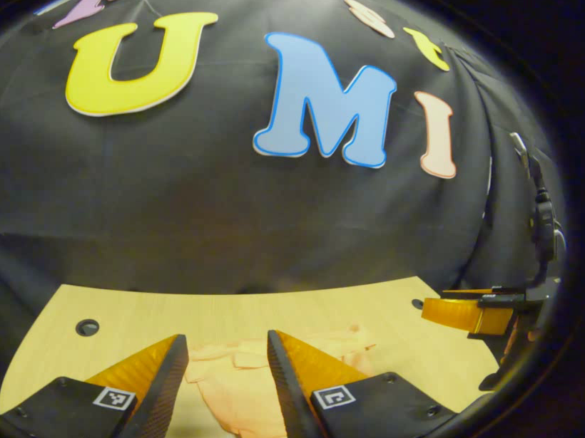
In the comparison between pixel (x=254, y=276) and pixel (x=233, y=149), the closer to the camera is pixel (x=233, y=149).
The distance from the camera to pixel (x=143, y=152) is 37 centimeters.
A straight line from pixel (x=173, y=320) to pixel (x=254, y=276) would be 23 centimeters long.
